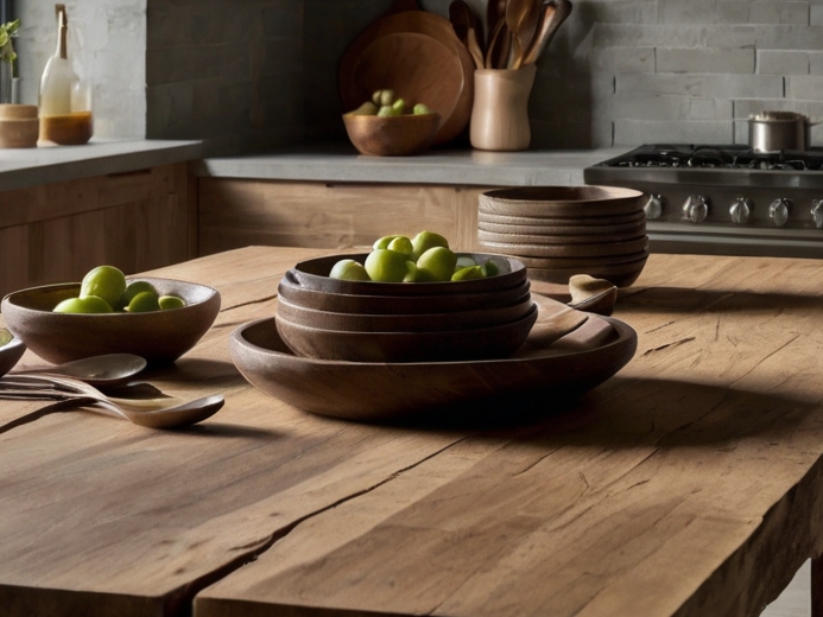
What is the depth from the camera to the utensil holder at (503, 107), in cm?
492.2
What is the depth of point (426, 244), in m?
1.97
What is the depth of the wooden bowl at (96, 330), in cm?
188.0
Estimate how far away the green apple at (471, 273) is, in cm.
178.5
